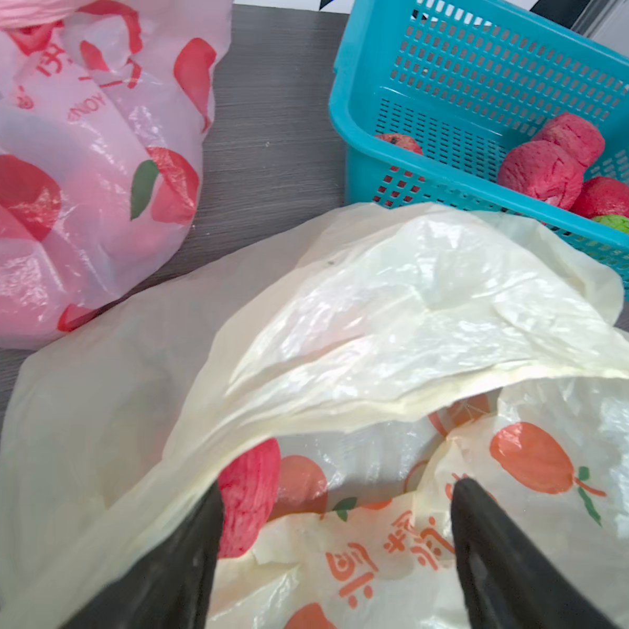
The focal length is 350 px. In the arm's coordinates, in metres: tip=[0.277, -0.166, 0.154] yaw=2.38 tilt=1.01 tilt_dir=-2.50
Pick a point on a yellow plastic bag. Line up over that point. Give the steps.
Yellow plastic bag: pixel (390, 304)
Where the gripper would land: (272, 509)
Error right in the image ≈ 0.018 m
Error up in the image ≈ 0.053 m
Image right, in the arm's axes = (cos(yaw), sin(yaw)) = (cos(2.38), sin(2.38)) = (-0.724, 0.690)
Image up, in the arm's axes = (-sin(yaw), cos(yaw)) = (-0.690, -0.724)
Move = error right × image right + error up × image up = 0.018 × (-0.724, 0.690) + 0.053 × (-0.690, -0.724) = (-0.050, -0.026) m
Goal = tip + move = (0.277, -0.166) + (-0.050, -0.026) = (0.227, -0.192) m
Distance to move = √((-0.050)² + (-0.026)²) = 0.056 m
Lined up to begin with (within 0.02 m)? 0.056 ≥ 0.02, so no
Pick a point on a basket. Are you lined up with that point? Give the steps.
Basket: pixel (470, 71)
Where the gripper would land: (272, 509)
Error right in the image ≈ 0.183 m
Error up in the image ≈ 0.399 m
Image right, in the arm's axes = (cos(yaw), sin(yaw)) = (cos(2.38), sin(2.38)) = (-0.724, 0.690)
Image up, in the arm's axes = (-sin(yaw), cos(yaw)) = (-0.690, -0.724)
Move = error right × image right + error up × image up = 0.183 × (-0.724, 0.690) + 0.399 × (-0.690, -0.724) = (-0.408, -0.163) m
Goal = tip + move = (0.277, -0.166) + (-0.408, -0.163) = (-0.131, -0.329) m
Distance to move = √((-0.408)² + (-0.163)²) = 0.439 m
Lined up (within 0.02 m)? 0.439 ≥ 0.02, so no
